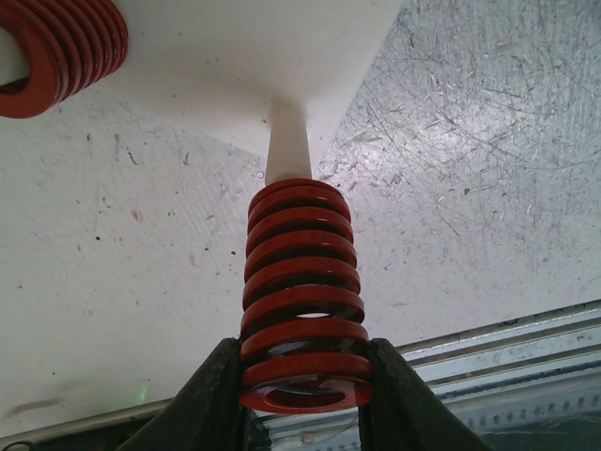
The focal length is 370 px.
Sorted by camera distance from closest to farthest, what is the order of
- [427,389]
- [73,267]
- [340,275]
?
[427,389] → [340,275] → [73,267]

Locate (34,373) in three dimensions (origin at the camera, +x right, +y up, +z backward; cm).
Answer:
(-19.6, -10.3, -26.0)

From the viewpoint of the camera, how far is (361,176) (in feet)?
0.600

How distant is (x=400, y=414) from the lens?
6.1cm

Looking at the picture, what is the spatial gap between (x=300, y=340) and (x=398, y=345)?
7.71 inches

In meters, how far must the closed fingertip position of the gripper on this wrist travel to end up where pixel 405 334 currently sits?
0.173

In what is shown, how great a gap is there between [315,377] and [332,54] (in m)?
0.122

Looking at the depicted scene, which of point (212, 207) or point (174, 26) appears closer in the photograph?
point (174, 26)

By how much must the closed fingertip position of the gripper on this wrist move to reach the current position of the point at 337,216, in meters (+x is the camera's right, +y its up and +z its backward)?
(0.008, 0.037, -0.008)

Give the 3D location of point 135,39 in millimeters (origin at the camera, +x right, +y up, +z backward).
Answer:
(-65, 72, -138)

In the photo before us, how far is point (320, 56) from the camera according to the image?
0.146 metres

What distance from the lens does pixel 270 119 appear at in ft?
0.533

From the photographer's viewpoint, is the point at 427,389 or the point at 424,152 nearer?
the point at 427,389

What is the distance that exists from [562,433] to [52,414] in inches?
16.96

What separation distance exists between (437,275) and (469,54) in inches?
4.84

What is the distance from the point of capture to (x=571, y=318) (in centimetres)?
24.2

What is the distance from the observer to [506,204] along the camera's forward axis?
0.637ft

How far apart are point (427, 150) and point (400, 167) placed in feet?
0.049

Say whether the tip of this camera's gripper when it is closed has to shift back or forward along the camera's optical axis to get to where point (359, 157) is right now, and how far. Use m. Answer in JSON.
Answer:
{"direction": "forward", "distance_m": 0.082}

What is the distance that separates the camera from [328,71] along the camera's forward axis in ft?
0.492

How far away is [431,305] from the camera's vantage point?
0.771ft

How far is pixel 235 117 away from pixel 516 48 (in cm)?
12.4

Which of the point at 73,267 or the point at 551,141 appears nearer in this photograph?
the point at 551,141

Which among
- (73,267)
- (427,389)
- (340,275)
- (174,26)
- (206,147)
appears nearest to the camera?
(427,389)

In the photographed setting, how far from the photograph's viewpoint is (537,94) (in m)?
0.163

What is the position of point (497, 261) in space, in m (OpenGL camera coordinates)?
(0.113, -0.019, -0.216)

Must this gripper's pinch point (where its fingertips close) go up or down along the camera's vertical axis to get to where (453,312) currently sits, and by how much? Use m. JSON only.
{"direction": "down", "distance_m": 0.020}
